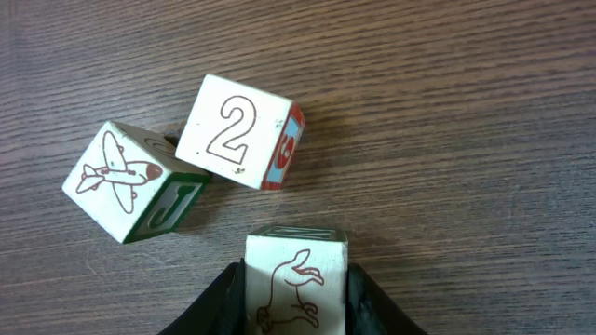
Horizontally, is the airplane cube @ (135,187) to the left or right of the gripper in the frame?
left

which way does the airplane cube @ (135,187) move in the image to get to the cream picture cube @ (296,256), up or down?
down

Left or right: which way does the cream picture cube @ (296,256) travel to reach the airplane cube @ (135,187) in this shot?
left

